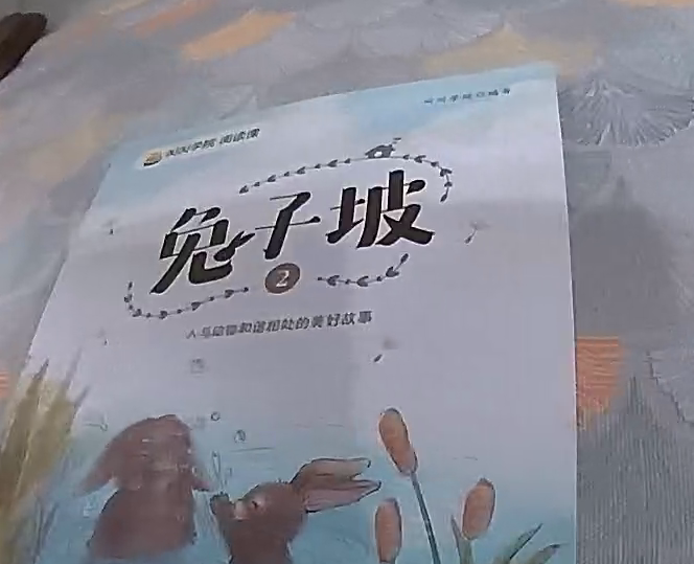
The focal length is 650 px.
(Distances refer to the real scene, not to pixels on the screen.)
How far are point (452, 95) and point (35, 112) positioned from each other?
24.8 centimetres

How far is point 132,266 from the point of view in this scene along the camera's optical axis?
8.18 inches

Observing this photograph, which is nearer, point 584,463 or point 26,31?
point 584,463

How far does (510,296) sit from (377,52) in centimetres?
13.6

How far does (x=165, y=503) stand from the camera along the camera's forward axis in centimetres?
14.8

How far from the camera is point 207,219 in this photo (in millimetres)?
209

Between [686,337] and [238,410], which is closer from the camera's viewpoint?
[686,337]

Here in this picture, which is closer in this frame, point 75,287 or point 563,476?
point 563,476

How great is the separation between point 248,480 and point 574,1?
0.749 feet

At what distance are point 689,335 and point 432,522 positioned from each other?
7.4 centimetres

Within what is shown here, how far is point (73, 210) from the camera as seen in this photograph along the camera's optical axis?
0.803ft

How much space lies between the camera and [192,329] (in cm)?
18.1

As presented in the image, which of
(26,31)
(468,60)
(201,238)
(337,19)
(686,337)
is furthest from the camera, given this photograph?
(26,31)

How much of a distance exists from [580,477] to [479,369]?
35 mm

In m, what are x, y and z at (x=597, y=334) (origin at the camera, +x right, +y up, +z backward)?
(0.058, -0.010, -0.142)

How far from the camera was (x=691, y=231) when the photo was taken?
0.503 ft

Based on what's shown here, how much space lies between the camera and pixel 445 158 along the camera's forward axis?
194 millimetres

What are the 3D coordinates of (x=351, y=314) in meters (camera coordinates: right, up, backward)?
(0.001, -0.008, -0.166)

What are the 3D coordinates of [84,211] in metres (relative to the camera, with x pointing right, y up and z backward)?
(-0.102, 0.033, -0.241)

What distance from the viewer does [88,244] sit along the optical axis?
226mm

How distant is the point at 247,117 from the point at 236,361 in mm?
113

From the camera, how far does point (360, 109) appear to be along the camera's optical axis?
0.224 metres

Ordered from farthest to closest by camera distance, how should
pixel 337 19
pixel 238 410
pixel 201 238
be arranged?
pixel 337 19 → pixel 201 238 → pixel 238 410
